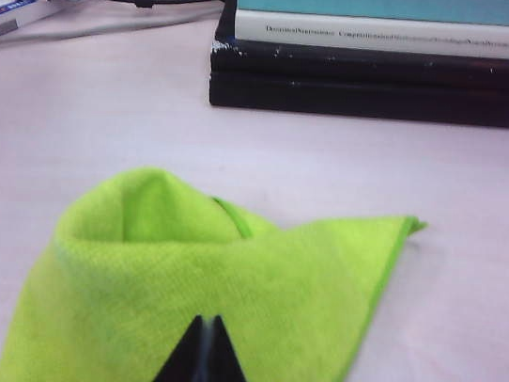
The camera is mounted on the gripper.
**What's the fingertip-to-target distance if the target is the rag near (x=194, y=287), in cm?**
5.4

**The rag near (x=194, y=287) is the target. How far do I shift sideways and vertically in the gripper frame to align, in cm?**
1.0 to the left, 3.5 down

